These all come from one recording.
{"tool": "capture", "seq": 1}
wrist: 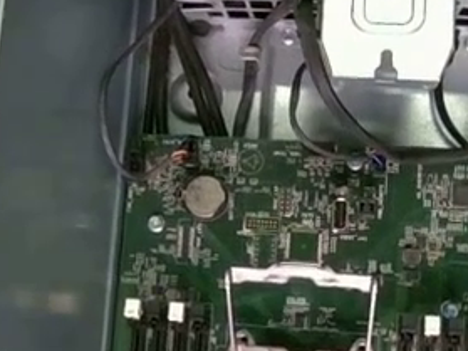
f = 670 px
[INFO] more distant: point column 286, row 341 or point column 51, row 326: point column 286, row 341
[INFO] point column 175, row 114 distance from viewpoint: 345 mm
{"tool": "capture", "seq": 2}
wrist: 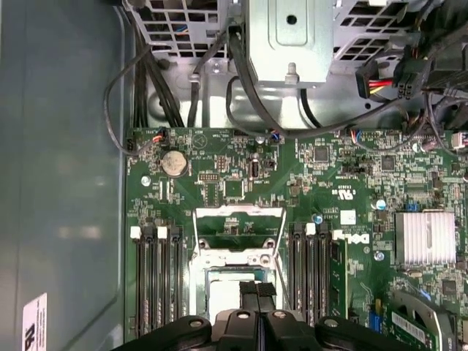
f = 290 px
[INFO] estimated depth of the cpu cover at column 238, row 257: 232 mm
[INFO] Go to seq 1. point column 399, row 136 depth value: 327 mm
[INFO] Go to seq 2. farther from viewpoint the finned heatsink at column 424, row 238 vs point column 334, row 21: the finned heatsink at column 424, row 238
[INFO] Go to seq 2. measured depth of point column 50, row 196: 139 mm
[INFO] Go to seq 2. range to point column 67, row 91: 155 mm
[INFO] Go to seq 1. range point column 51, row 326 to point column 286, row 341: 111 mm
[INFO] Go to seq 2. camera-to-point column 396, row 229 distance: 240 mm
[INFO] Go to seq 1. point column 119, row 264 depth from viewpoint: 323 mm
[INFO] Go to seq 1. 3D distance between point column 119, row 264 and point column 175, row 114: 81 mm
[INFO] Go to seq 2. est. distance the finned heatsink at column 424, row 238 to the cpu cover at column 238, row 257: 153 mm
